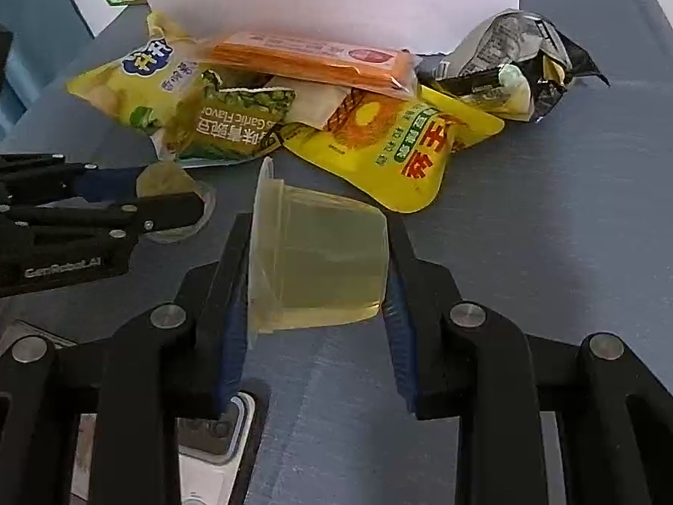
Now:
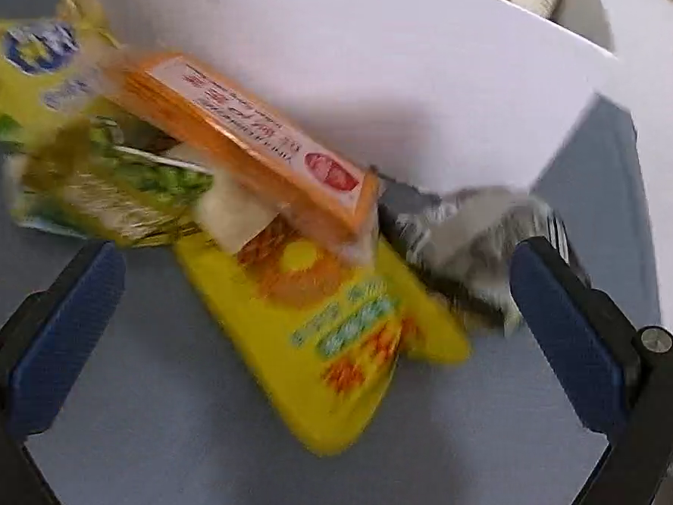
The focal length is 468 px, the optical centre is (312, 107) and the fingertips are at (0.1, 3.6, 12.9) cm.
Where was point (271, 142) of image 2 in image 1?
[321, 51]
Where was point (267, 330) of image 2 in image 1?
[360, 164]
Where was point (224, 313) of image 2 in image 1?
[329, 167]
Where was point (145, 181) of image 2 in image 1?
[248, 101]
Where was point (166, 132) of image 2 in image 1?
[250, 71]
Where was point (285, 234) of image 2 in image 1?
[353, 105]
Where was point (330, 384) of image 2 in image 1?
[410, 174]
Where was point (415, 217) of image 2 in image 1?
[440, 62]
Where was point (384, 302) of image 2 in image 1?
[428, 110]
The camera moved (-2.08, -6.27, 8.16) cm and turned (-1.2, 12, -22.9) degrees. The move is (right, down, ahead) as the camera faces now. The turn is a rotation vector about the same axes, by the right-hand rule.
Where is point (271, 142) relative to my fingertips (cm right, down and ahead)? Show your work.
In image 1: (321, 51)
Lens distortion: small
Without the rotation = (321, 51) rotated by (1.2, -12, 22.9) degrees = (248, 29)
Shift in y = 29 - 142 = -113 px
Pixels from centre = 29 - 107 = -78 px
Depth = (focal length · move down - pixels from centre · move ahead) / shift = (468 · (-6.27) - (-78) · 8.16) / (-113) = (-2934.36 - (-636.48)) / (-113) = -2297.88 / (-113) = 20.3 cm
Right of the camera = (x - centre x) · depth / focal length = (271 - 312) · 20.3 / 468 = -1.8 cm
Down from the camera = (y - centre y) · depth / focal length = (142 - 107) · 20.3 / 468 = 1.5 cm
From the fingertips = (right, down, depth) - fingertips = (-1.8, 1.5, 20.3) - (0.1, 3.6, 12.9) = (-1.9, -2.1, 7.4) cm
Between the fingers? no
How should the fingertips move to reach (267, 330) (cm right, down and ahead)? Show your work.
In image 1: (360, 164)
Lens distortion: too large to triangulate
Estimated depth ≈ 16.3 cm
Right of the camera ≈ -1.7 cm
Down from the camera ≈ 8.5 cm
From the fingertips = (right, down, depth) - fingertips = (-1.7, 8.5, 16.3) - (0.1, 3.6, 12.9) = (-1.8, 4.9, 3.4) cm
Between the fingers? no
